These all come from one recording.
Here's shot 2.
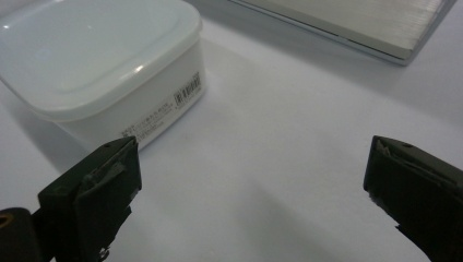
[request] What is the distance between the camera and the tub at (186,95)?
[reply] The tub at (186,95) sits about 175 mm away.
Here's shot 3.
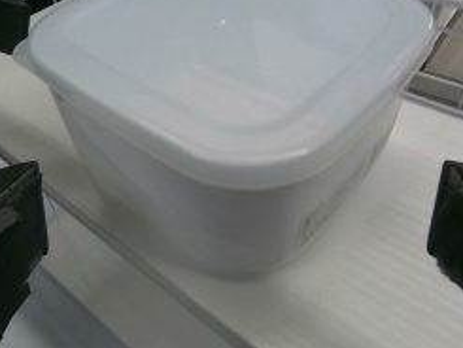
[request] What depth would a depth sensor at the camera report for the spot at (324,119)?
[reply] The camera is 114 mm from the spot at (324,119).
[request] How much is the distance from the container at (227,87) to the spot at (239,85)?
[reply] Around 4 mm.
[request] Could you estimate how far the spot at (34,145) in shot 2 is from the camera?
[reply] The spot at (34,145) in shot 2 sits about 181 mm away.
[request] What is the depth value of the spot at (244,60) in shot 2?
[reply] 221 mm.
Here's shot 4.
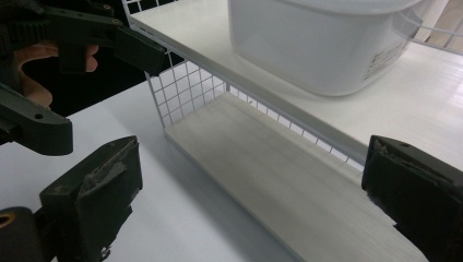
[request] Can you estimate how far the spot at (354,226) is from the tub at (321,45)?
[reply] roughly 238 mm
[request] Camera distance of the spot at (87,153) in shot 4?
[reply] I'd estimate 397 mm.
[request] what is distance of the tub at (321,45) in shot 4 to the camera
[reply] I'd say 134 mm.
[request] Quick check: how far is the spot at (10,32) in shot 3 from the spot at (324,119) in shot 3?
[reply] ~135 mm
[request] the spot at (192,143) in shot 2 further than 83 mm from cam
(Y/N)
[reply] Y
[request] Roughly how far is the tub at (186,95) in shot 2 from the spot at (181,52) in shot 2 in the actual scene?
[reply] Best guess: 37 mm.
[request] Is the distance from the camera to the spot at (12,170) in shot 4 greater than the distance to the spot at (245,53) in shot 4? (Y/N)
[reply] Y
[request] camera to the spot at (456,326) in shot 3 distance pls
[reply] Looks like 138 mm.
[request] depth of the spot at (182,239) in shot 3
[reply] Depth: 153 mm.
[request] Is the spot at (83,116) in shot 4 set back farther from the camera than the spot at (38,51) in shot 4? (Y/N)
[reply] Y
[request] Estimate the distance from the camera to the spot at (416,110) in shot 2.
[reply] Approximately 177 mm.
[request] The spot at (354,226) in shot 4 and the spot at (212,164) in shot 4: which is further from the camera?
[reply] The spot at (212,164) in shot 4 lies farther out.
